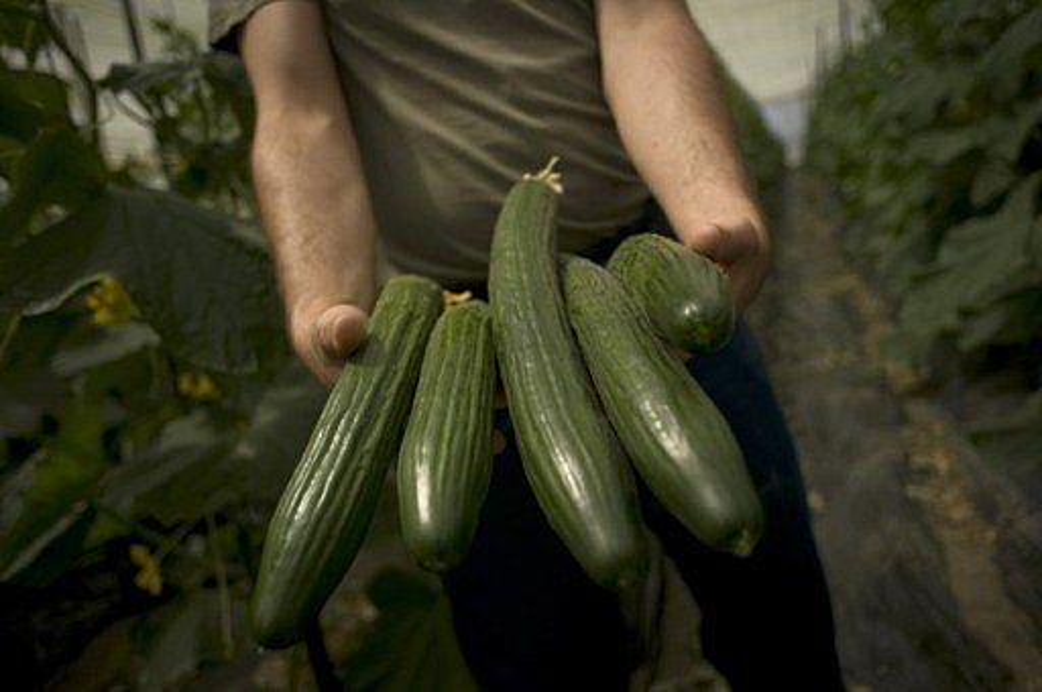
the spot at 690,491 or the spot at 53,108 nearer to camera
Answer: the spot at 690,491
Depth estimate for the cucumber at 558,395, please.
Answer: 75.2 centimetres
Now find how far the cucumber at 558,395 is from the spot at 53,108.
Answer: 65.1 centimetres
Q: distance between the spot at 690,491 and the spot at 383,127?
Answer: 54.9 centimetres
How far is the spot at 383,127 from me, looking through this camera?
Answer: 108.6 centimetres
